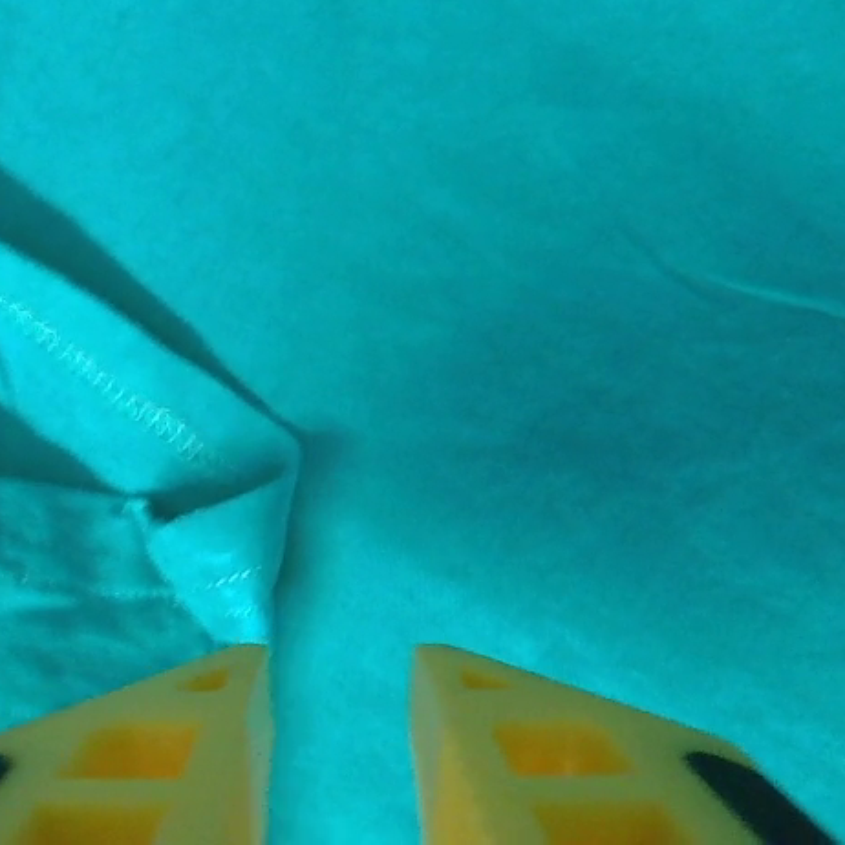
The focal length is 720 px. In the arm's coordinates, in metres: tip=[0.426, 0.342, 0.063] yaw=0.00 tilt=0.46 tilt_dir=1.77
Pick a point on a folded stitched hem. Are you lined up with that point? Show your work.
Folded stitched hem: at (202, 463)
Where the gripper would land: (361, 594)
Error right in the image ≈ -0.031 m
Error up in the image ≈ 0.025 m
Image right, in the arm's axes = (cos(yaw), sin(yaw)) = (cos(0.00), sin(0.00)) = (1.000, 0.000)
Image up, in the arm's axes = (-sin(yaw), cos(yaw)) = (0.000, 1.000)
Move = error right · image right + error up · image up = -0.031 · (1.000, 0.000) + 0.025 · (0.000, 1.000) = (-0.031, 0.025) m
Goal = tip + move = (0.426, 0.342) + (-0.031, 0.025) = (0.395, 0.367) m
Distance to move = √((-0.031)² + 0.025²) = 0.040 m
Lined up (within 0.02 m)? 0.040 ≥ 0.02, so no
